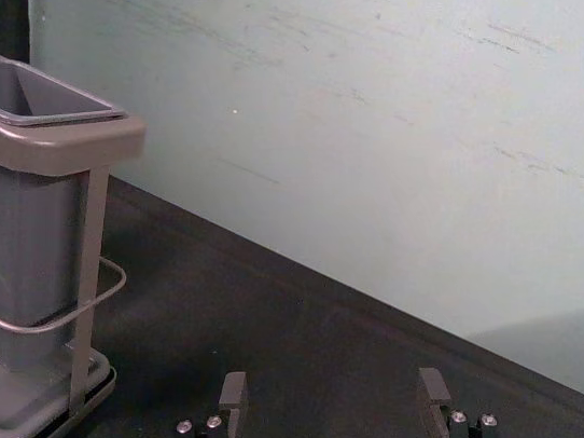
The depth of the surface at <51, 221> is 167 millimetres.
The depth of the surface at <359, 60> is 624 millimetres.
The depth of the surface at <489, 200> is 629 millimetres.
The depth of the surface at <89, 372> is 235 millimetres.
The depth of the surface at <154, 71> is 741 millimetres.
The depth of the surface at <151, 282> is 348 millimetres.
